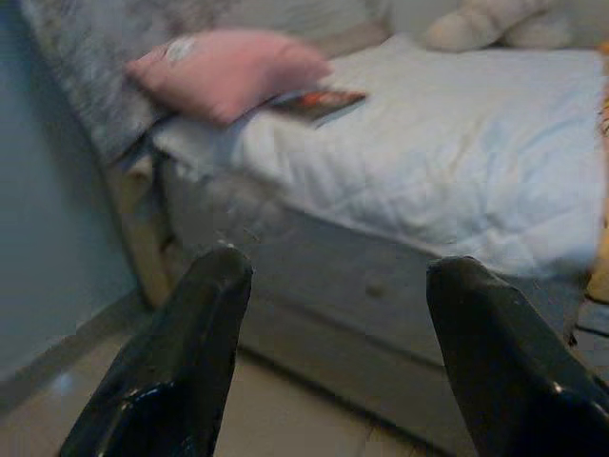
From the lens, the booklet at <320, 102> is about 81.4 centimetres away.
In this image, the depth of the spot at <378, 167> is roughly 58.9 centimetres.
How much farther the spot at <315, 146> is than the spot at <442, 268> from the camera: 55.0 centimetres.
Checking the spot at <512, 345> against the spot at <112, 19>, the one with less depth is the spot at <512, 345>.
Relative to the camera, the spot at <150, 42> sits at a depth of 81.3 centimetres.
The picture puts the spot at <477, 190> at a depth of 51.4 centimetres.
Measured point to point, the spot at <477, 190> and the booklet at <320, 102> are 41.9 centimetres apart.
